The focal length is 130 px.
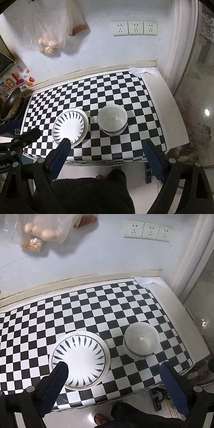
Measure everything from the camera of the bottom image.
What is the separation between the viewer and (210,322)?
21.11 inches

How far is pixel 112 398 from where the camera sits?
353mm

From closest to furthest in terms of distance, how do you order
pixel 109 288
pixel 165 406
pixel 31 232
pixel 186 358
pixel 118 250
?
pixel 31 232 → pixel 186 358 → pixel 118 250 → pixel 109 288 → pixel 165 406

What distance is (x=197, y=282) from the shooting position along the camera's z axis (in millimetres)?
556

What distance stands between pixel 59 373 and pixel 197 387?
0.337 feet

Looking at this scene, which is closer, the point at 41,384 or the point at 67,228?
the point at 41,384

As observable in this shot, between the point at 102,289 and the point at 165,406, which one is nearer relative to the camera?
the point at 102,289

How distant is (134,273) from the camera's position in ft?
2.19

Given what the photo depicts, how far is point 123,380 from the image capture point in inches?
15.19

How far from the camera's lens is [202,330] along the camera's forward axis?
0.60 meters

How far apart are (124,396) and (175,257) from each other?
0.77 metres

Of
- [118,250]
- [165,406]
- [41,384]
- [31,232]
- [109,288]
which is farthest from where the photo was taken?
[165,406]

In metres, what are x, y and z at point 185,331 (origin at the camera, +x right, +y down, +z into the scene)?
(0.362, 0.047, 0.501)

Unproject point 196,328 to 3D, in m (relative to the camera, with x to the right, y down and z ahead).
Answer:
(0.442, 0.031, 0.516)

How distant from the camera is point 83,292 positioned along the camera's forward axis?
1.964 ft

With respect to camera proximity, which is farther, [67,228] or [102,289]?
[102,289]

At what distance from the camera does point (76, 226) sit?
0.35 metres

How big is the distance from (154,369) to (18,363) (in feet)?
1.70

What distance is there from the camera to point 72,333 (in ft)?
1.42

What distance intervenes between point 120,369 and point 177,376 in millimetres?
353

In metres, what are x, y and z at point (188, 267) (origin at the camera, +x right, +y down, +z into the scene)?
(0.423, -0.290, 0.521)

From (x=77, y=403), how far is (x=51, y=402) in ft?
1.12

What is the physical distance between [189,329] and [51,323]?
62.1cm
